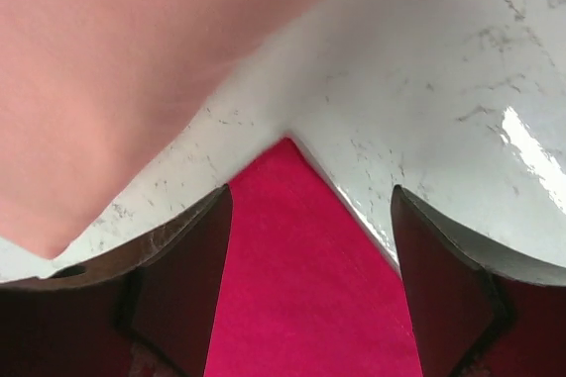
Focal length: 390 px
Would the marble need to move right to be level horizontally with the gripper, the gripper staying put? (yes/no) no
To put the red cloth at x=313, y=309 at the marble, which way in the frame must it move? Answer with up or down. up
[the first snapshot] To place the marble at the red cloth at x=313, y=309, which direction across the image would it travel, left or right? left
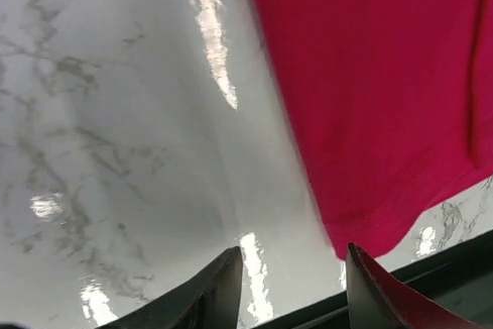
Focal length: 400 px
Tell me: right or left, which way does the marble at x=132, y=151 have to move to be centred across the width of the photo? right
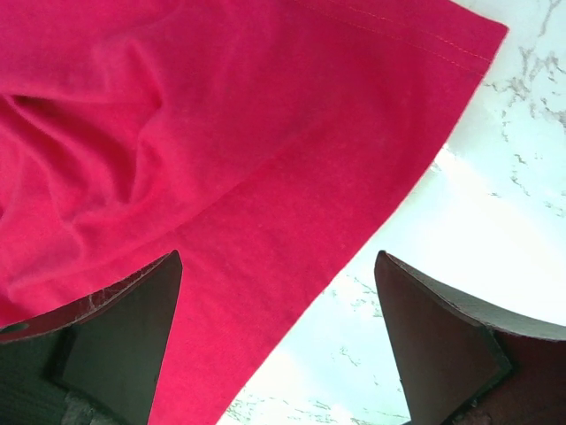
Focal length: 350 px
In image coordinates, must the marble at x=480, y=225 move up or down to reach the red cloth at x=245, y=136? up
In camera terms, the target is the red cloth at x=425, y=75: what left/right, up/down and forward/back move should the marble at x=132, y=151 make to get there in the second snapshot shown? right 10.3 centimetres, then up 3.5 centimetres, then forward 3.0 centimetres
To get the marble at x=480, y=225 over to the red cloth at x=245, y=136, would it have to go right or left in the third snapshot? left
